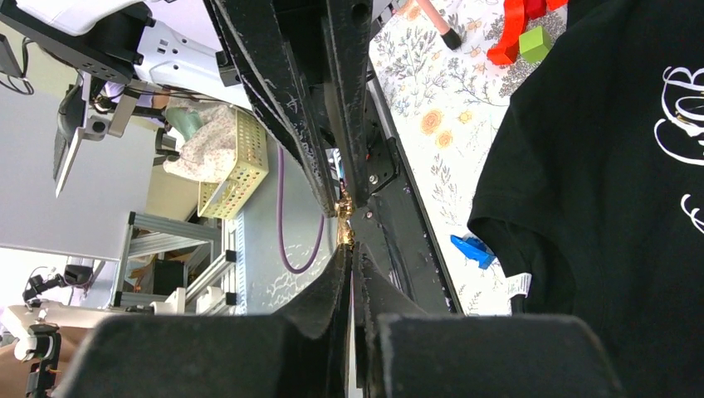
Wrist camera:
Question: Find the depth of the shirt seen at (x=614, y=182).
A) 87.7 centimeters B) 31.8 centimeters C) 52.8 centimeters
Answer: B

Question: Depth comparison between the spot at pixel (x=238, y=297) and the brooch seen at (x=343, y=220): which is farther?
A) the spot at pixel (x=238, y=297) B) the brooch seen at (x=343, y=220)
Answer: A

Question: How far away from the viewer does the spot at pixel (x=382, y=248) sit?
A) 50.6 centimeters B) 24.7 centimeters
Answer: A

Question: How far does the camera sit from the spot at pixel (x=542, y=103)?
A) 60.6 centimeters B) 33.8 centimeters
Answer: B

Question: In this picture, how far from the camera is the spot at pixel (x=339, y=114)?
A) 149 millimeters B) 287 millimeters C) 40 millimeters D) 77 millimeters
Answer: A

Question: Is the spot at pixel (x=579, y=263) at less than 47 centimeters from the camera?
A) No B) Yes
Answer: B

